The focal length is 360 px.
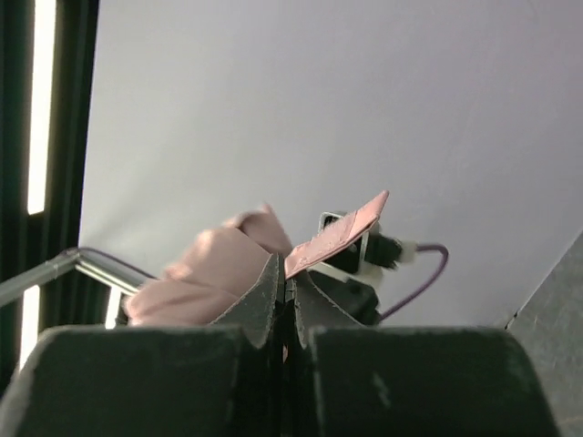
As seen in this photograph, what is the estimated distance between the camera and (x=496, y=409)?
0.030 metres

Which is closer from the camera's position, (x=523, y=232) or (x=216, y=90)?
(x=523, y=232)

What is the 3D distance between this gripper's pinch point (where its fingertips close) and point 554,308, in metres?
0.529

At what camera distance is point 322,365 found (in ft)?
0.106

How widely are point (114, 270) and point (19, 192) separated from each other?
1.629 meters

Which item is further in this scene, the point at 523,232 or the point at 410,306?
the point at 410,306

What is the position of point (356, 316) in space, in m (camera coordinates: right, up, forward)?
(0.040, -0.059, 0.216)

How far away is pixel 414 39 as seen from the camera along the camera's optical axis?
56.1 cm

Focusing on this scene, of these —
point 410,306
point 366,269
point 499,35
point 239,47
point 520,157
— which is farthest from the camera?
point 410,306

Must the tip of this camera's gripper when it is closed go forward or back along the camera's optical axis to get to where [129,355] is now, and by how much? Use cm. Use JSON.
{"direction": "back", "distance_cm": 11.7}

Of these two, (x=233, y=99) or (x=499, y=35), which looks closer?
(x=499, y=35)

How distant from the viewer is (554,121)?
545 millimetres

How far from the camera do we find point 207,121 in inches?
27.74

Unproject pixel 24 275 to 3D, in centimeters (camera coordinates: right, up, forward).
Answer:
(-51.4, -10.7, 68.3)

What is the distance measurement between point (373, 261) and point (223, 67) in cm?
53.6

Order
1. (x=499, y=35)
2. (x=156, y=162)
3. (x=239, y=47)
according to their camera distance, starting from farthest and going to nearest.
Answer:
(x=156, y=162) → (x=239, y=47) → (x=499, y=35)

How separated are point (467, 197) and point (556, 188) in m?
0.131

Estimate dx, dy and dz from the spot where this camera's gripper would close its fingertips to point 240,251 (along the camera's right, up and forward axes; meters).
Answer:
(-0.021, 0.002, 0.020)

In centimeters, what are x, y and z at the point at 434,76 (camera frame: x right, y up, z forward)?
(23.2, 23.2, 57.1)

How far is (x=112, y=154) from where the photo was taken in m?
0.794

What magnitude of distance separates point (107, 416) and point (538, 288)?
673mm

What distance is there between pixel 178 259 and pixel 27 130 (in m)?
1.672

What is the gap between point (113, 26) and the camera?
2.263ft

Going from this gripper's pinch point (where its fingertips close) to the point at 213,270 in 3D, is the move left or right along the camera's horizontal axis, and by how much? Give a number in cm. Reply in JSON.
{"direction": "left", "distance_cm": 3.4}

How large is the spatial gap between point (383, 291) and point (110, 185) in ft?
2.148

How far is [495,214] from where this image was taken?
614 millimetres

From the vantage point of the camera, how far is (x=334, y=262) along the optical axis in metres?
0.276
